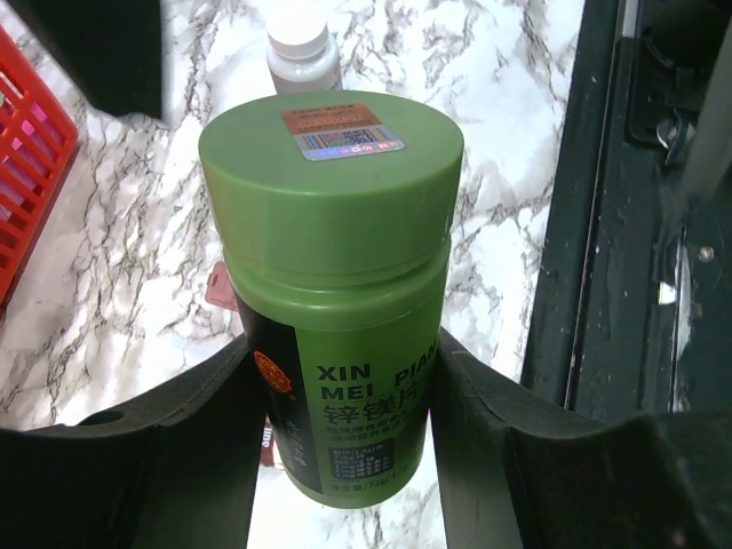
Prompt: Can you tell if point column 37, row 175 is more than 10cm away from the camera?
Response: Yes

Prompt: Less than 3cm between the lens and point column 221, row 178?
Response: No

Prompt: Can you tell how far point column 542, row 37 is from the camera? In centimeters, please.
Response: 38.9

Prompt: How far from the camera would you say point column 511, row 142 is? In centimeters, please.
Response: 35.6

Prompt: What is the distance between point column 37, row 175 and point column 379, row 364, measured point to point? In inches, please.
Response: 13.5

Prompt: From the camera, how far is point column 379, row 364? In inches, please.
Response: 3.7

